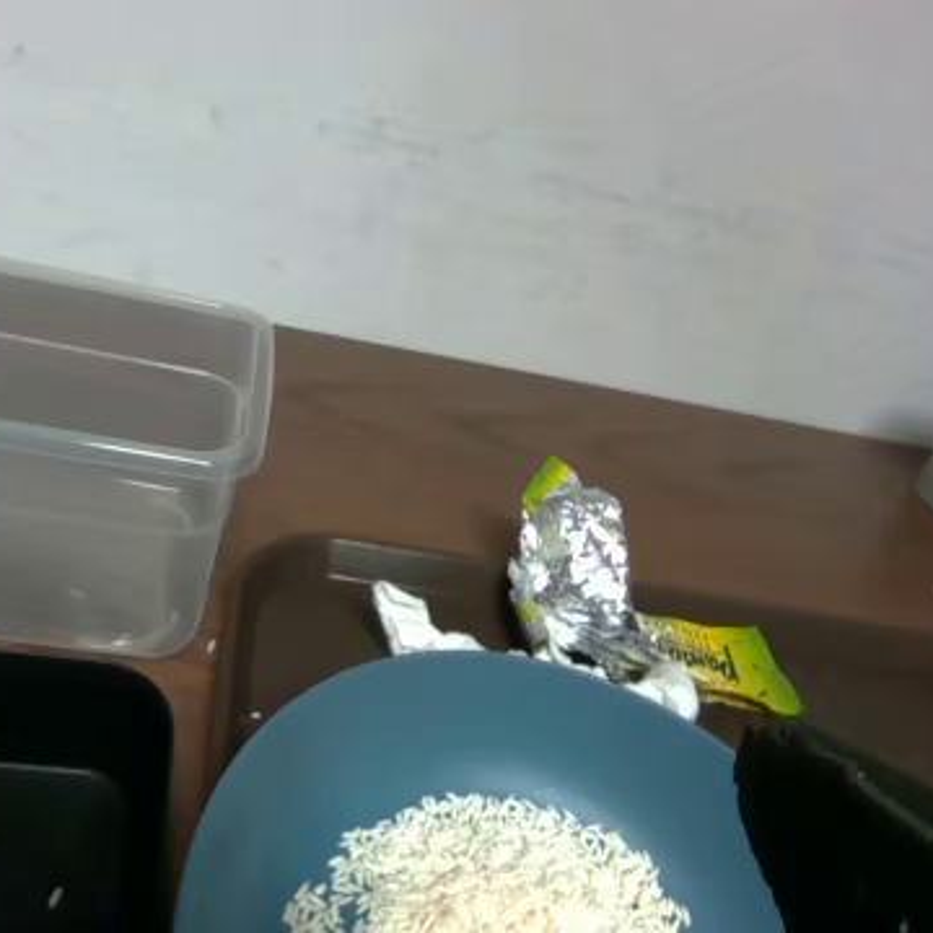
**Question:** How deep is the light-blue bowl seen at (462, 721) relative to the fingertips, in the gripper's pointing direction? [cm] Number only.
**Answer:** 15.0

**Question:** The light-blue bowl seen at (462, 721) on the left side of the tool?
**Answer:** No.

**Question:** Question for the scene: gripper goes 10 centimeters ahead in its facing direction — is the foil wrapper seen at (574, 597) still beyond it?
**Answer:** Yes.

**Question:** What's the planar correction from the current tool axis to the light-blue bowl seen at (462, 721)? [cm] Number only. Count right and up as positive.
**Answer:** (4.0, -13.3)

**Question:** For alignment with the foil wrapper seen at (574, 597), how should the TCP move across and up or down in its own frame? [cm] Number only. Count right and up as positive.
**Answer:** (9.7, -13.6)

